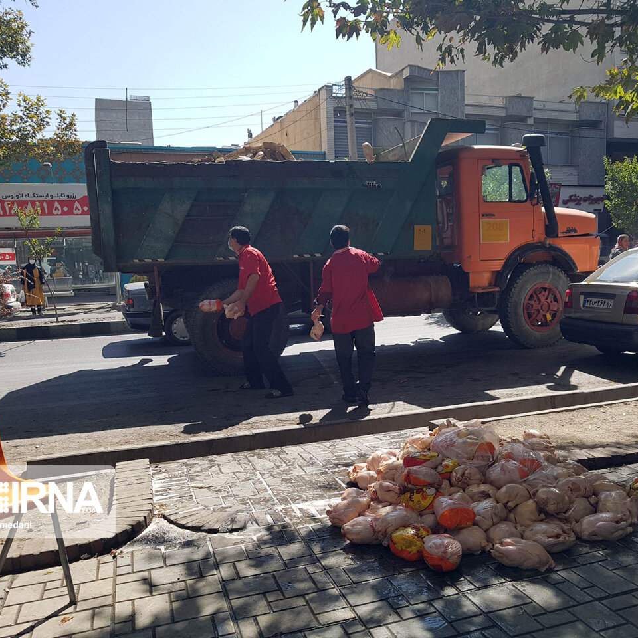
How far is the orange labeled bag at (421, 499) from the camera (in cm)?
360.7
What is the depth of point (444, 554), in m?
3.074
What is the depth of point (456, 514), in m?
3.357
